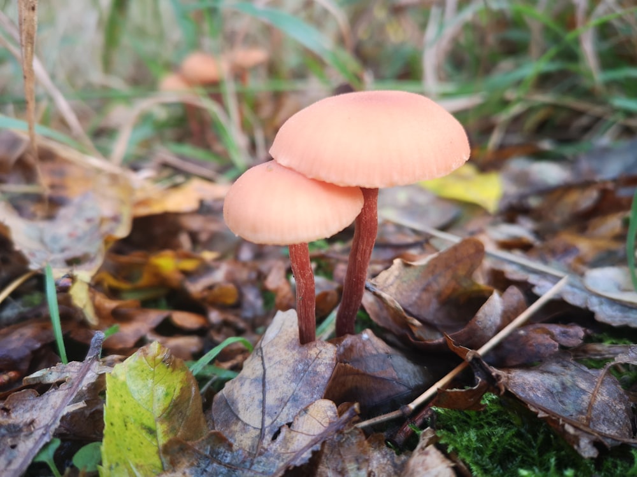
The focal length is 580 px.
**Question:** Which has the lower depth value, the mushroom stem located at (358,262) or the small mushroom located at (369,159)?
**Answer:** small mushroom

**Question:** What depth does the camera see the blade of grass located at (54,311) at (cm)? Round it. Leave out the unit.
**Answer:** 15

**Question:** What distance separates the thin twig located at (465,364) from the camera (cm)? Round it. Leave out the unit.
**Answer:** 14

